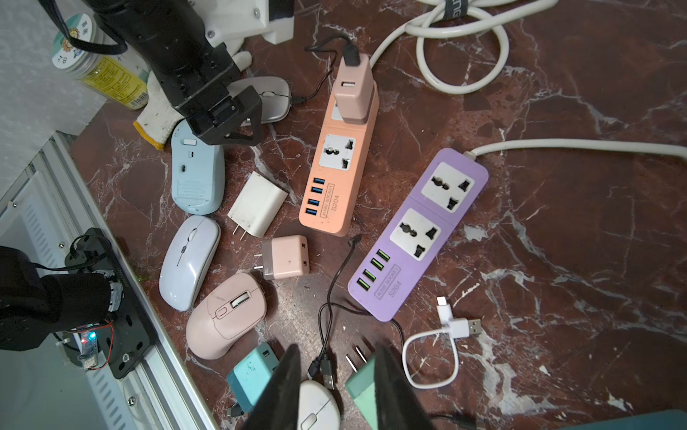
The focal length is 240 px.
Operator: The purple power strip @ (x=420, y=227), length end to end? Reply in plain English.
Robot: 15.8 cm, roughly.
